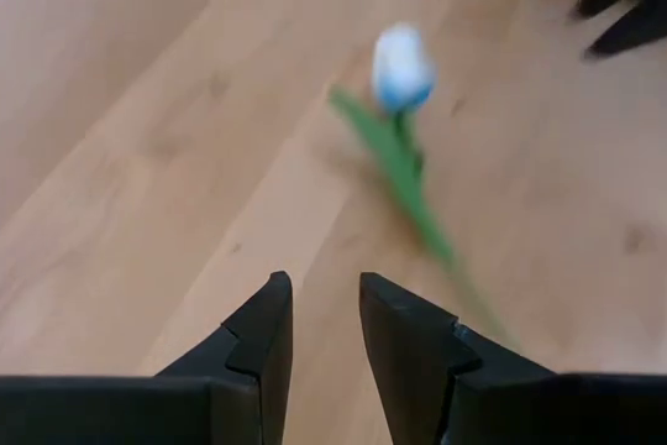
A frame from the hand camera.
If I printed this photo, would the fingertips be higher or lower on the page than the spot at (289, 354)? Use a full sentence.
In the photo, the fingertips appear higher than the spot at (289, 354).
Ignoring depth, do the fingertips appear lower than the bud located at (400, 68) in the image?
Yes.
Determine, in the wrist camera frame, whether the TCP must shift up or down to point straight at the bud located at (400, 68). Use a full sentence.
In the gripper's camera frame, the direction toward the bud located at (400, 68) is up.
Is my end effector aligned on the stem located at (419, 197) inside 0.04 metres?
No
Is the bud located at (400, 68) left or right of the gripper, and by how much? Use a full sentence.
The lateral move that lines the hand up with the bud located at (400, 68) is 0.054 metres to the right.
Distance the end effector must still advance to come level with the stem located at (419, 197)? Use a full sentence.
Along the tool axis, the stem located at (419, 197) sits beyond the tool tip by 0.127 metres.
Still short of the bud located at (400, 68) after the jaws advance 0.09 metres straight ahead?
Yes
